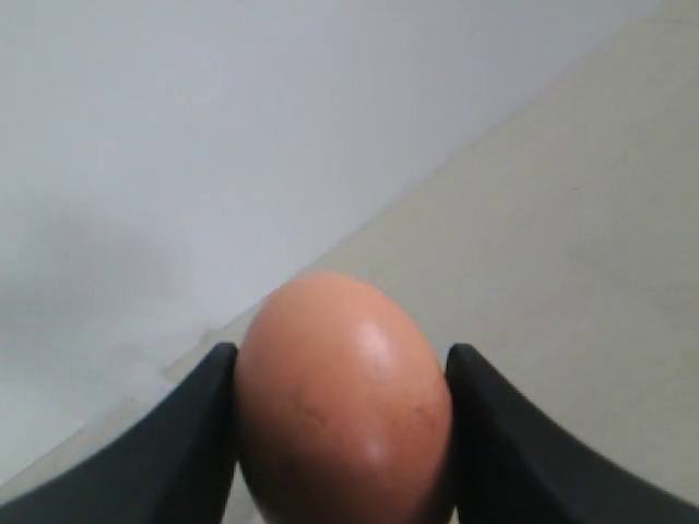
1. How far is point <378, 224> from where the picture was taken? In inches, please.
22.7
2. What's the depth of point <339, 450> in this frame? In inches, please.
3.4
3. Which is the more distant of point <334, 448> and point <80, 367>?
point <80, 367>
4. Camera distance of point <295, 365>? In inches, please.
3.6
